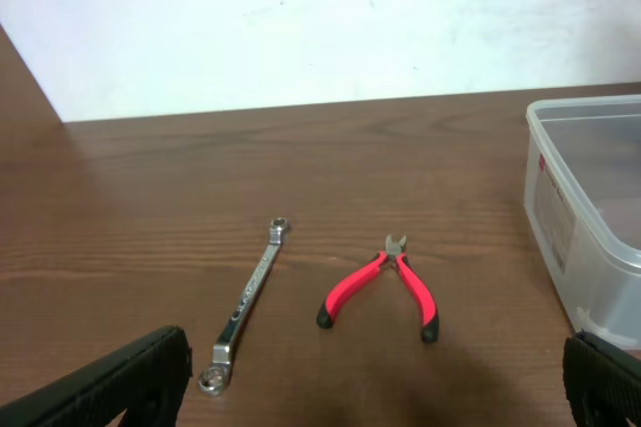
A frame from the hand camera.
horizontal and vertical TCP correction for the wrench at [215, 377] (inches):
left 4 / down 5
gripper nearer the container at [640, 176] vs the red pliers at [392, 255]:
red pliers
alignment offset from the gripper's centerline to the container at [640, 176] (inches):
right 10 / down 2
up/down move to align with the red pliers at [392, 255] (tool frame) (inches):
down 4
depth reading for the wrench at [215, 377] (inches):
10
